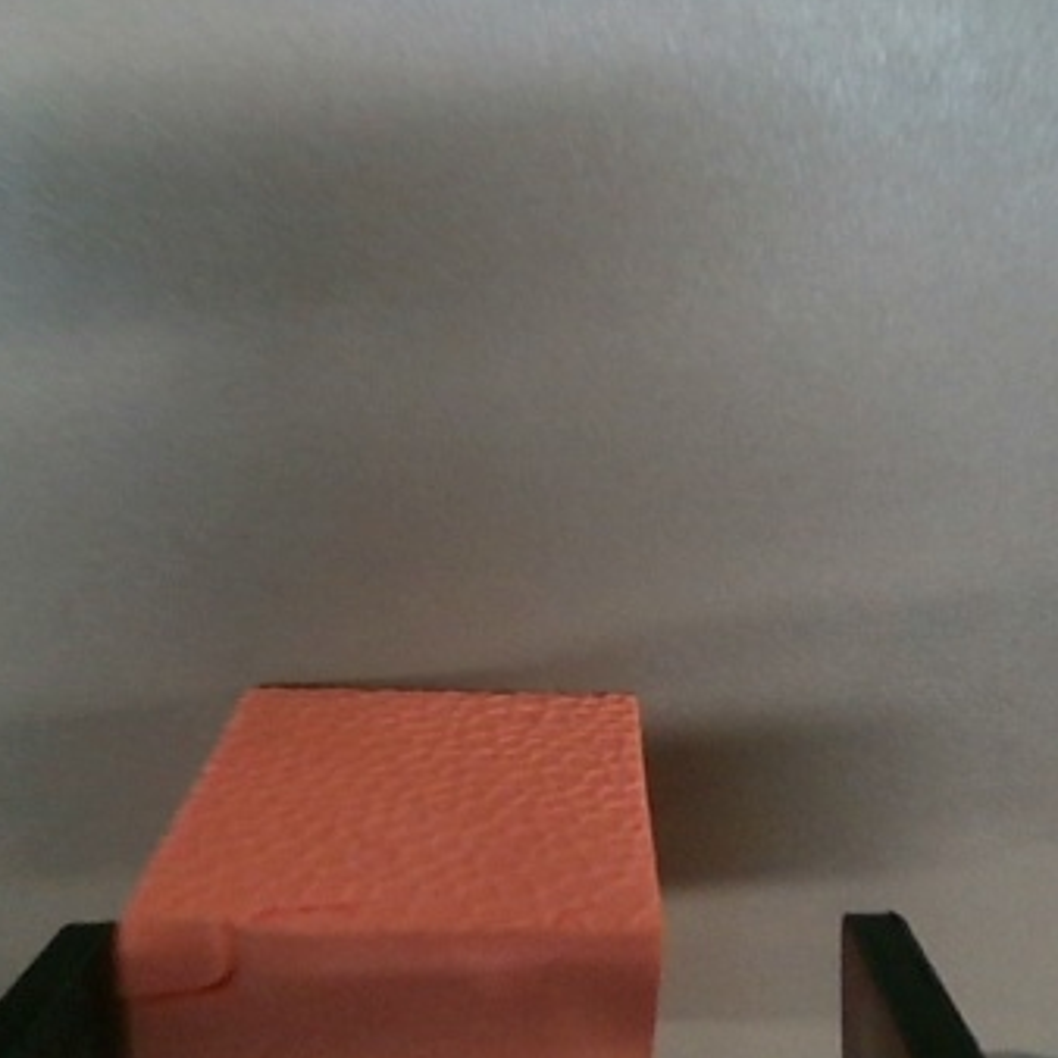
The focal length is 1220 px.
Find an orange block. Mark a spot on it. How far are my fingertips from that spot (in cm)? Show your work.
Where the fingertips would meet: at (487, 931), depth: about 16.4 cm
Orange block: at (389, 924), depth: about 12.9 cm
Ahead = object depth - fingertip depth = 12.9 - 16.4 = -3.5 cm
Right of the fingertips: about -0.8 cm
Down from the fingertips: about -1.3 cm
Total distance = sqrt(ahead^2 + right^2 + down^2) = sqrt((-3.5)^2 + (-0.8)^2 + (-1.3)^2) = 3.8 cm
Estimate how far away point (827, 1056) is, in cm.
20.0
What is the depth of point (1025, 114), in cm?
15.7
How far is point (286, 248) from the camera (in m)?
0.164
